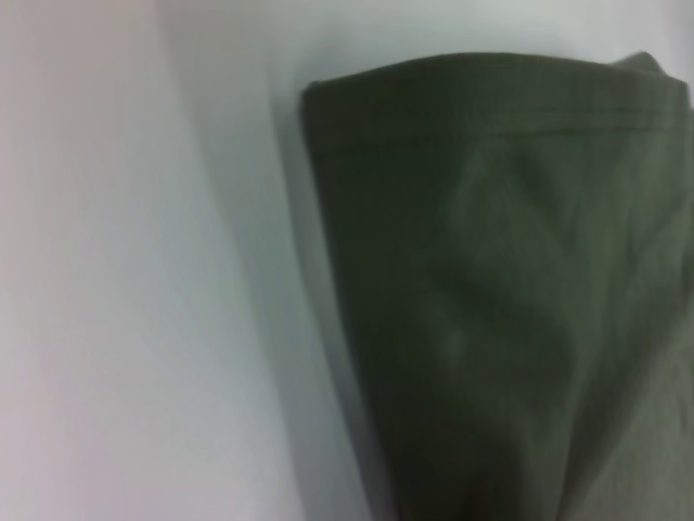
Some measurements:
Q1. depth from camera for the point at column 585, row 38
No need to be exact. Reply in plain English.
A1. It's about 14 inches away.

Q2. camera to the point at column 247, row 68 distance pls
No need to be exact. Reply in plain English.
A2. 7 inches.

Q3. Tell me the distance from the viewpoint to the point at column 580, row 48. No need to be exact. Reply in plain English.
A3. I'd say 13 inches.

